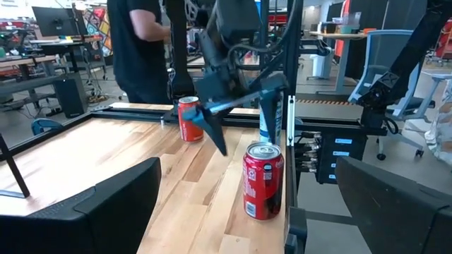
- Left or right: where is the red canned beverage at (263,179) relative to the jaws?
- I'd say right.
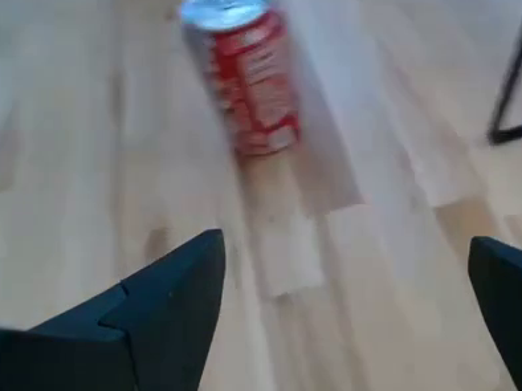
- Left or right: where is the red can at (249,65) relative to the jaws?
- I'd say left.
